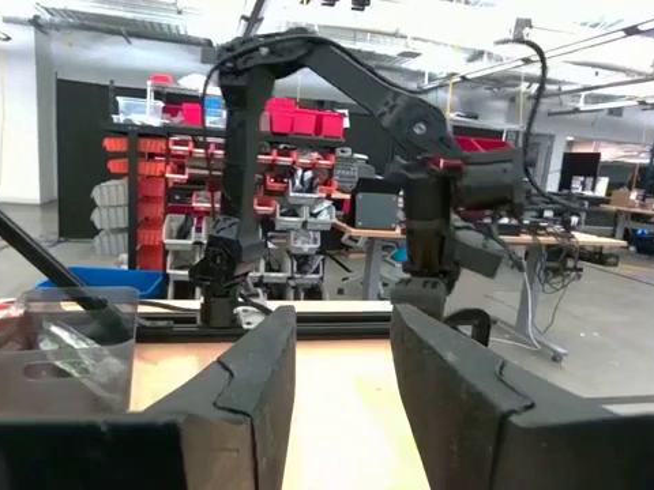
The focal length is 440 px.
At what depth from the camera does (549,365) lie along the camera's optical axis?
258.6 centimetres

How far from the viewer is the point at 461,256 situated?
0.53m

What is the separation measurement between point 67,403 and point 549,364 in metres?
2.74

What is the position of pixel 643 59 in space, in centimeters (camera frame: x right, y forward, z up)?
(338.3, 491.1, 199.3)

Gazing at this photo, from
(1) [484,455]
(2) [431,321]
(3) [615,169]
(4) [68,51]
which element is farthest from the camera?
(3) [615,169]

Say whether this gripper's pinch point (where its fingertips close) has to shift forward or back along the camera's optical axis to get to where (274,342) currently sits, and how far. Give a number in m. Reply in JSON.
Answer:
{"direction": "back", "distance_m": 0.027}

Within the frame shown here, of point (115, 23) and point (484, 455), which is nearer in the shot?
point (484, 455)

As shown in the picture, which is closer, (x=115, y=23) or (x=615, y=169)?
(x=115, y=23)

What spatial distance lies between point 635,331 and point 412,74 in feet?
10.97

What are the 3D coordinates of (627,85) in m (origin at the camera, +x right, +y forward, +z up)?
(3.361, 5.132, 1.798)

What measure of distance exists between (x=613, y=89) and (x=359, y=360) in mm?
5936

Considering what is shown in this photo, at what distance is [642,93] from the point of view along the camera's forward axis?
17.133ft

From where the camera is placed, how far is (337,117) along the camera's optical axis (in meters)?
2.17

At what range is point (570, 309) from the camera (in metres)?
3.67

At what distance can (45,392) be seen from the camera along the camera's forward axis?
38.9cm

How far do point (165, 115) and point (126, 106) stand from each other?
22.4cm

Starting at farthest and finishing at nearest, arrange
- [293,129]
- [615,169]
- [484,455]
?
[615,169], [293,129], [484,455]

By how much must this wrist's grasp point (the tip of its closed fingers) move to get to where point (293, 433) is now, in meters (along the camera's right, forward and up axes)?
(-0.037, 0.323, -0.168)

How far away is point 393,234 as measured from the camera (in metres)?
2.21

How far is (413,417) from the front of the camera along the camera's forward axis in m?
0.09

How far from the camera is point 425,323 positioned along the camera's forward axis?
0.304ft

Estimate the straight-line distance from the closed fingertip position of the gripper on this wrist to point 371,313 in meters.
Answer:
0.64

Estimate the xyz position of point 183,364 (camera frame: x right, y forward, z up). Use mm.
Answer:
(-182, 543, -150)

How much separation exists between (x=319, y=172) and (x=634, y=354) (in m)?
2.32

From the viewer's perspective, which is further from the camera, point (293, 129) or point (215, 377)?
point (293, 129)

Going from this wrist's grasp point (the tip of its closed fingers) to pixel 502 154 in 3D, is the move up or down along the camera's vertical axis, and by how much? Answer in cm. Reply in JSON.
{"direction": "up", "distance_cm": 11.5}

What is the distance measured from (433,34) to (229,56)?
4557 mm
